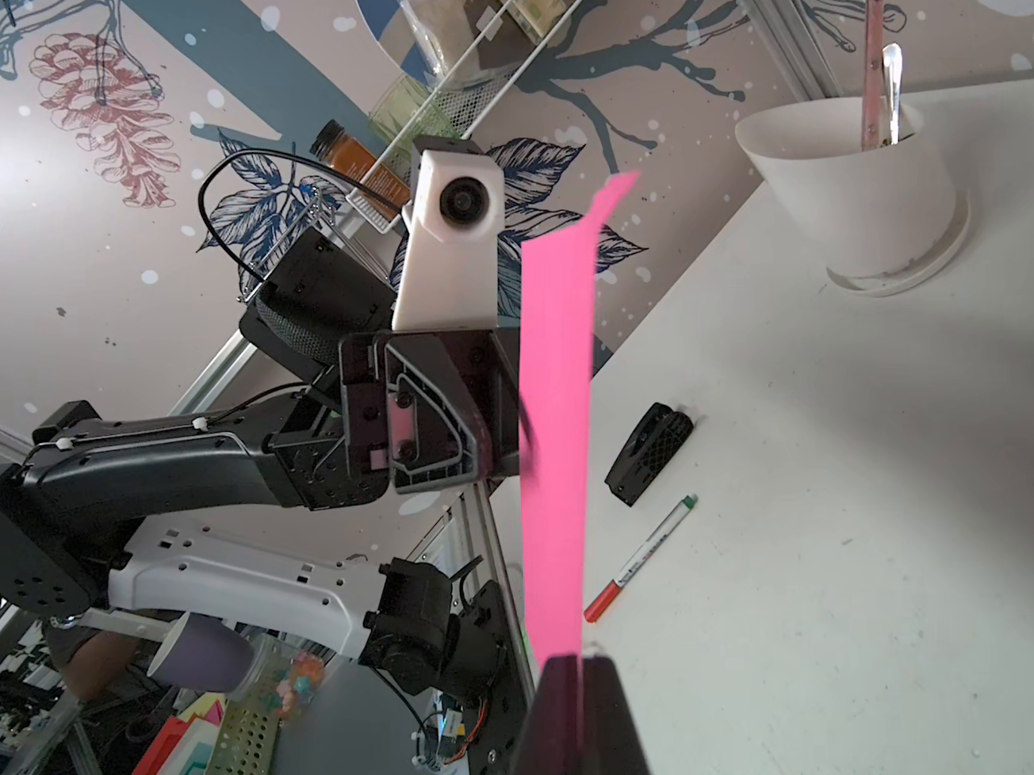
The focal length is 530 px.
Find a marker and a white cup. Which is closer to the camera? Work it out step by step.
Marker: at (680, 510), depth ≈ 49.0 cm
White cup: at (876, 203), depth ≈ 40.5 cm
Compare the depths: 40.5 < 49.0
Answer: white cup
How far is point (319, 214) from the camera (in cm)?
66.5
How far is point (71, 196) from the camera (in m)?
0.597
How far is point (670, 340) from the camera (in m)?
0.679
